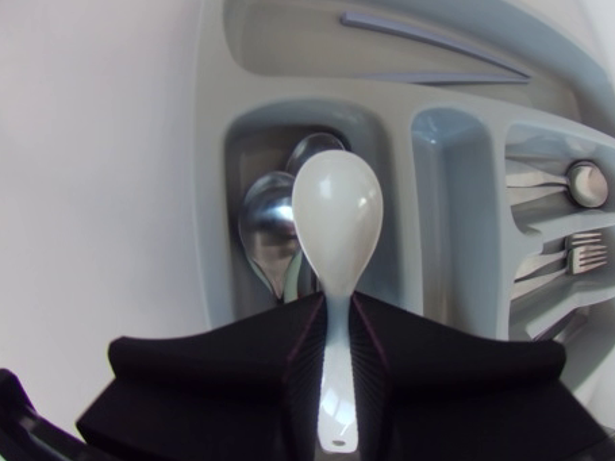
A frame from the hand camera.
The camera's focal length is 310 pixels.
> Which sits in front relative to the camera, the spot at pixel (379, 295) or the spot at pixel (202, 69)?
The spot at pixel (202, 69)
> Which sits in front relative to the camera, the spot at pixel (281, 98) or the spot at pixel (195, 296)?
The spot at pixel (281, 98)
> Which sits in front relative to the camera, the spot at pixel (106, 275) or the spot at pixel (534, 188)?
The spot at pixel (106, 275)
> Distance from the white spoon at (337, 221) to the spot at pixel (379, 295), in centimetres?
~3.7 centimeters
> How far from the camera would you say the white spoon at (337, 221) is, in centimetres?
~9.7 centimeters
